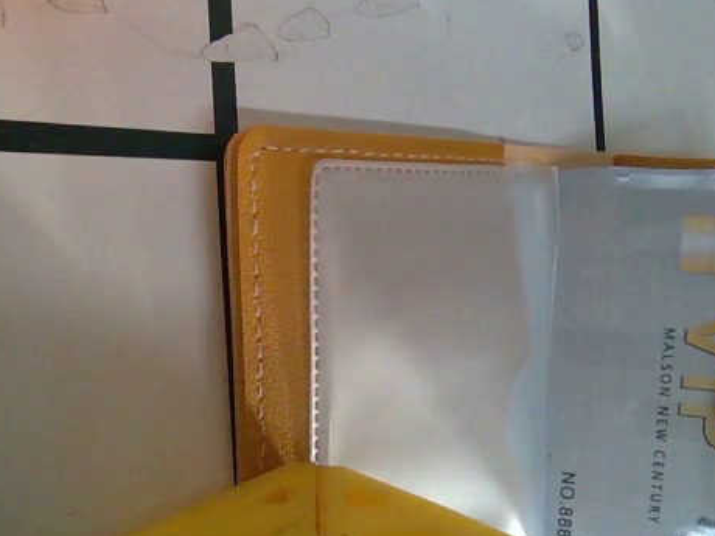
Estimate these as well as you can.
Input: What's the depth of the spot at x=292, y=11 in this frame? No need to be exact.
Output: 4 inches
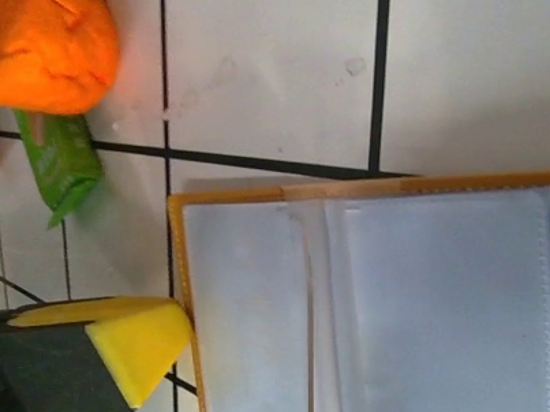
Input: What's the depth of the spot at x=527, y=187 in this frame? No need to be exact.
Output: 5 inches
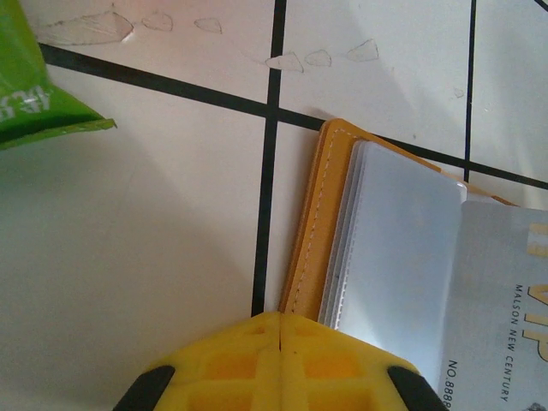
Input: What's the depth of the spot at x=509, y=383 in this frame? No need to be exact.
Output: 4 inches
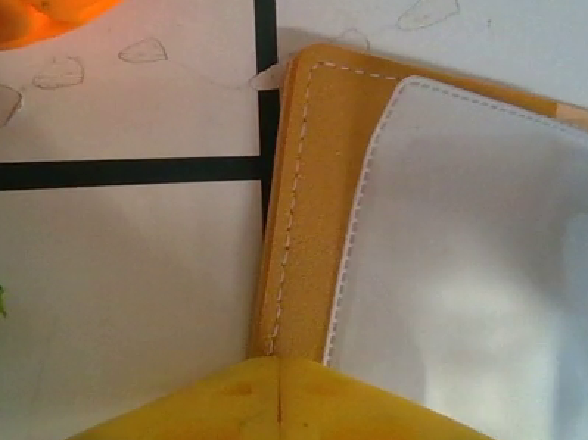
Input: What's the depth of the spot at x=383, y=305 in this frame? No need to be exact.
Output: 4 inches
